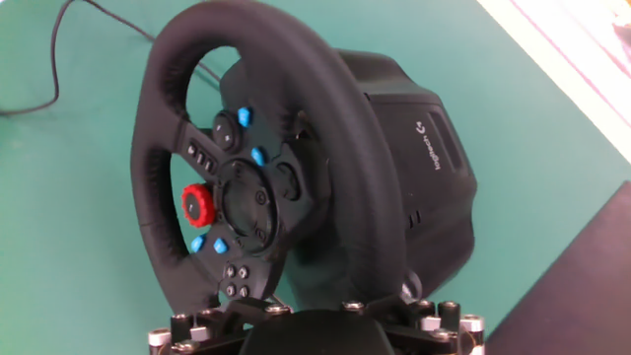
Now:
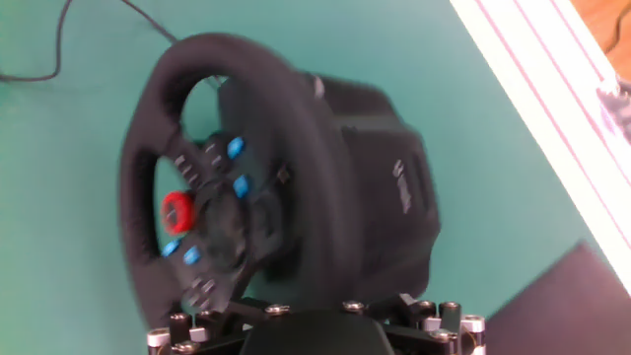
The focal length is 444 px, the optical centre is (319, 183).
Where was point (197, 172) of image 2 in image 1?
[210, 159]
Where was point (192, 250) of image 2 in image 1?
[219, 241]
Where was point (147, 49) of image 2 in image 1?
[143, 60]
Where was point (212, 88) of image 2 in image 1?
[214, 88]
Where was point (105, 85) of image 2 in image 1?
[105, 103]
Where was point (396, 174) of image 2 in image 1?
[420, 133]
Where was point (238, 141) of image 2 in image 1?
[244, 111]
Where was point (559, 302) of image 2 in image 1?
[616, 251]
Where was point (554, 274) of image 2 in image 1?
[605, 223]
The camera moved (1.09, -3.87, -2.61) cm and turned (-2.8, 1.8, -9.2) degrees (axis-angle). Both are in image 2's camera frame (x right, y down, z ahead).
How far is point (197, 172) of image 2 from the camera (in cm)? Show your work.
In image 1: (210, 159)
Lens distortion: small
Without the rotation = (210, 159) rotated by (2.8, -1.8, 9.2) degrees = (202, 118)
Disparity in y = 118 - 172 = -54 px
Pixels from centre = 118 - 183 = -65 px
Depth = (focal length × move down - pixels from centre × move ahead) / disparity = (444 × (-3.87) - (-65) × (-2.61)) / (-54) = (-1718.28 - 169.65) / (-54) = -1887.93 / (-54) = 35.0 cm
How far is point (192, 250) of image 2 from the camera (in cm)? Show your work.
In image 1: (219, 241)
Lens distortion: small
Without the rotation = (219, 241) rotated by (2.8, -1.8, 9.2) degrees = (198, 202)
Disparity in y = 202 - 250 = -48 px
Pixels from centre = 202 - 183 = 19 px
Depth = (focal length × move down - pixels from centre × move ahead) / disparity = (444 × (-3.87) - 19 × (-2.61)) / (-48) = (-1718.28 - (-49.59)) / (-48) = -1668.69 / (-48) = 34.8 cm
